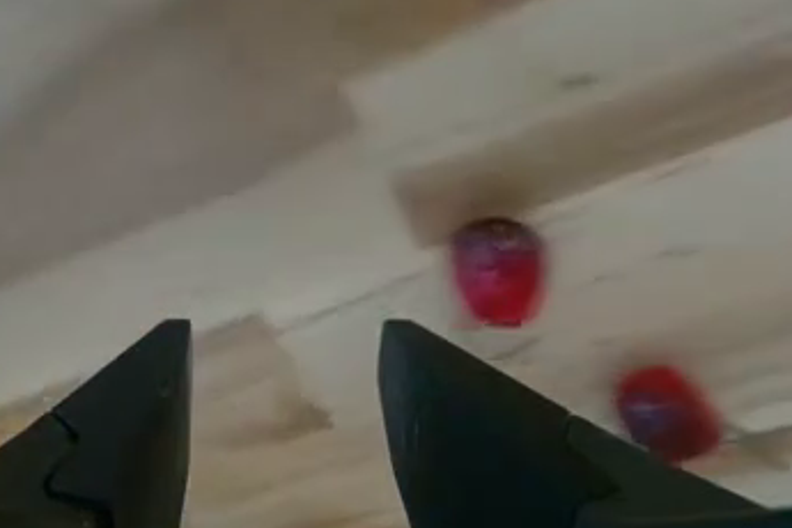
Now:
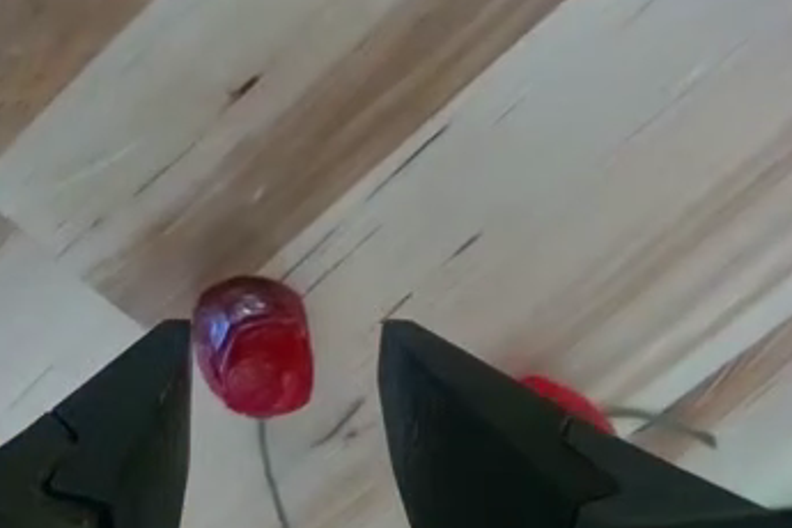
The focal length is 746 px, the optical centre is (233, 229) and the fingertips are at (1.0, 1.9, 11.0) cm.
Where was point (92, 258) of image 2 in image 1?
[404, 167]
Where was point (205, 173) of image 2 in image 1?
[517, 133]
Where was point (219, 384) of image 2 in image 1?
[475, 290]
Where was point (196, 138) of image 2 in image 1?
[519, 108]
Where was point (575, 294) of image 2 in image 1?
[749, 315]
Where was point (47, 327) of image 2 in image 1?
[344, 206]
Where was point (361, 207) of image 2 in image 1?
[616, 196]
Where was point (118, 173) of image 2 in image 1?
[452, 113]
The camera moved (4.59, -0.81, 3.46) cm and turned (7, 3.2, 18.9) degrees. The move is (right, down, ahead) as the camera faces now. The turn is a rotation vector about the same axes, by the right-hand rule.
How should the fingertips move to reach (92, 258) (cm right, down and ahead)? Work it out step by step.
Same point in image 1: (404, 167)
Lens distortion: small
With the camera's turn undone = (404, 167) rotated by (-7, -3.2, -18.9) degrees = (346, 212)
Shift in x = 346 − 92 = 254 px
Pixels from centre = 346 − 233 = 113 px
Depth = (focal length × move right − pixels from centre × move ahead) ÷ shift = (746 × 4.59 − 113 × 3.46) ÷ 254 = (3424.14 − 390.98) ÷ 254 = 3033.16 ÷ 254 = 11.9 cm
Right of the camera = (x − centre x) × depth ÷ focal length = (92 − 233) × 11.9 ÷ 746 = -2.2 cm
Down from the camera = (y − centre y) × depth ÷ focal length = (258 − 229) × 11.9 ÷ 746 = 0.5 cm
Offset = (right, down, depth) − fingertips = (-2.2, 0.5, 11.9) − (1.0, 1.9, 11.0) = (-3.2, -1.4, 0.9) cm
Between the fingers? maybe
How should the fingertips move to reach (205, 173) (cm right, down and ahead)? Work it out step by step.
Same point in image 1: (517, 133)
Lens distortion: small
With the camera's turn undone = (517, 133) rotated by (-7, -3.2, -18.9) degrees = (437, 147)
Shift in x = 437 − 205 = 232 px
Pixels from centre = 437 − 233 = 204 px
Depth = (focal length × move right − pixels from centre × move ahead) ÷ shift = (746 × 4.59 − 204 × 3.46) ÷ 232 = (3424.14 − 705.84) ÷ 232 = 2718.3 ÷ 232 = 11.7 cm
Right of the camera = (x − centre x) × depth ÷ focal length = (205 − 233) × 11.7 ÷ 746 = -0.4 cm
Down from the camera = (y − centre y) × depth ÷ focal length = (173 − 229) × 11.7 ÷ 746 = -0.9 cm
Offset = (right, down, depth) − fingertips = (-0.4, -0.9, 11.7) − (1.0, 1.9, 11.0) = (-1.4, -2.8, 0.7) cm
Between the fingers? no
